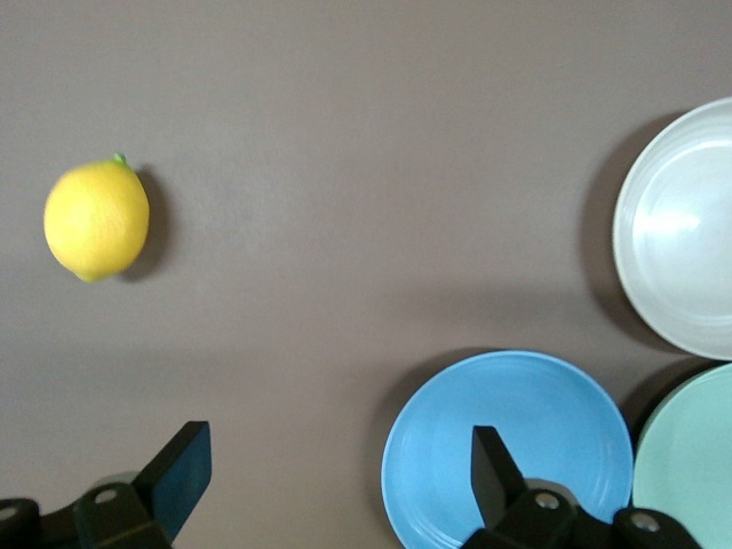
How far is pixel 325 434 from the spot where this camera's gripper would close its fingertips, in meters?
0.212

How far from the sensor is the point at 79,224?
0.949 feet

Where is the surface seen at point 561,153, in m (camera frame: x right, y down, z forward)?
(0.152, -0.100, 0.351)

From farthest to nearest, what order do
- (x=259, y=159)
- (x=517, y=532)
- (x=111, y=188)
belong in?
(x=259, y=159), (x=111, y=188), (x=517, y=532)

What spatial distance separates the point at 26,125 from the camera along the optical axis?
1.122 feet

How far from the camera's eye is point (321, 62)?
34.3 centimetres

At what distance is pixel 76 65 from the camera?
33.9 centimetres

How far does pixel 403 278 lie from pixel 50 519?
279mm

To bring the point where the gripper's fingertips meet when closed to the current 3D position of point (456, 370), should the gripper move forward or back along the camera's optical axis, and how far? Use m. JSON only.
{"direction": "forward", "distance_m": 0.187}

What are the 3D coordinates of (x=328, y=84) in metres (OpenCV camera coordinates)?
(-0.032, -0.152, 0.344)

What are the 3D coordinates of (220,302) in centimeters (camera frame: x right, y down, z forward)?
(-12.0, 1.9, 35.5)

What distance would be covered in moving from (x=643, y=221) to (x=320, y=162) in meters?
0.258

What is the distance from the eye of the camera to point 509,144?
0.350 meters

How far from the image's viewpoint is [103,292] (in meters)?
0.353

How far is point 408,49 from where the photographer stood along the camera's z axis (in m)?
0.343

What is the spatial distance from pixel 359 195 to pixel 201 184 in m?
0.125

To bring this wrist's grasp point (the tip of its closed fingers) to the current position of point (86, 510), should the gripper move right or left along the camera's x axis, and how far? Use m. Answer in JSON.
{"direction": "left", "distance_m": 0.054}

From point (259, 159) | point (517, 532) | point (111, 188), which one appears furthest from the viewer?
point (259, 159)

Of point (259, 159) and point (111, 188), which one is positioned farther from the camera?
point (259, 159)

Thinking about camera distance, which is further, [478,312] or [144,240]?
[478,312]

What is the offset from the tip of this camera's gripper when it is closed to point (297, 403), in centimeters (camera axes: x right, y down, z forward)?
(-4.8, 3.9, 19.8)

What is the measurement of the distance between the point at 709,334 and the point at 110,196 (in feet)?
1.503

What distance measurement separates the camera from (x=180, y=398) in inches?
14.18

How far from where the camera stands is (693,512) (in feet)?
1.195

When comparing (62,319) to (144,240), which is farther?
(62,319)

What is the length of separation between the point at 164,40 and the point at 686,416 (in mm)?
514

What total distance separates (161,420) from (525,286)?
31.6 centimetres
